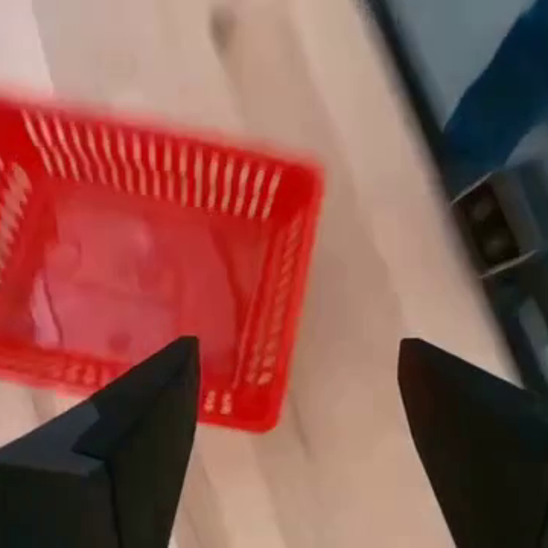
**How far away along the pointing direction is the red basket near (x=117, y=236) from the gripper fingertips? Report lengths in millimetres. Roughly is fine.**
152

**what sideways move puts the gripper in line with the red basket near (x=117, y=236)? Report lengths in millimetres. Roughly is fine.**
left: 82

